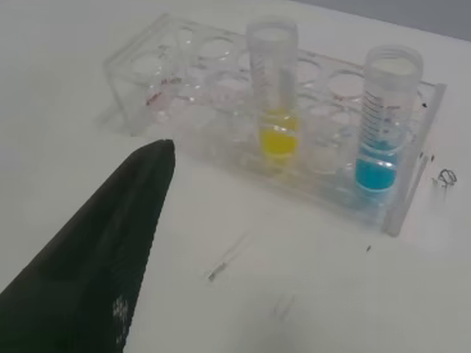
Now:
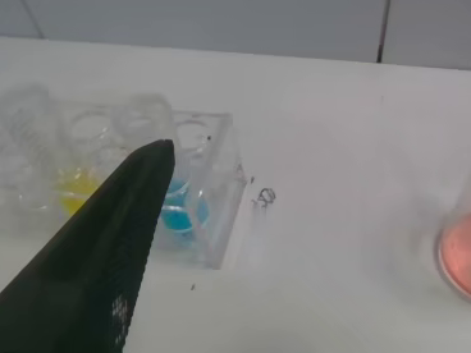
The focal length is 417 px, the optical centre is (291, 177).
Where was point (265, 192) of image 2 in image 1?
[446, 173]
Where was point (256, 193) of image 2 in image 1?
[436, 172]
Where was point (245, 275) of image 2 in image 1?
[422, 249]
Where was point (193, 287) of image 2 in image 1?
[369, 247]
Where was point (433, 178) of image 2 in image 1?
out of view
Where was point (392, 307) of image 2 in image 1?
out of view
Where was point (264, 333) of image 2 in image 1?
[439, 309]
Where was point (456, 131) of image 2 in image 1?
out of view
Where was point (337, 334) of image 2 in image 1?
out of view
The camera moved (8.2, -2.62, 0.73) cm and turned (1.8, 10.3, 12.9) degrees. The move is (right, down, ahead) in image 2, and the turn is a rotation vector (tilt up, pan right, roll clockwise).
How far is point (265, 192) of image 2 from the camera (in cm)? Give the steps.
Same point in image 1: (446, 173)
Lens distortion: small
Without the rotation = (446, 173) rotated by (-1.8, -10.3, -12.9) degrees = (363, 161)
Disparity in x = 363 - 265 = 98 px
Pixels from centre = 363 - 291 = 72 px
Depth = (focal length · move right - pixels from centre · move ahead) / disparity = (417 · 8.2 - 72 · 0.73) / 98 = (3419.4 - 52.56) / 98 = 3366.84 / 98 = 34.4 cm
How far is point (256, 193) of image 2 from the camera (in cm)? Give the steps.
Same point in image 1: (436, 172)
Lens distortion: small
Without the rotation = (436, 172) rotated by (-1.8, -10.3, -12.9) degrees = (354, 162)
Disparity in x = 354 - 256 = 98 px
Pixels from centre = 354 - 291 = 63 px
Depth = (focal length · move right - pixels from centre · move ahead) / disparity = (417 · 8.2 - 63 · 0.73) / 98 = (3419.4 - 45.99) / 98 = 3373.41 / 98 = 34.4 cm
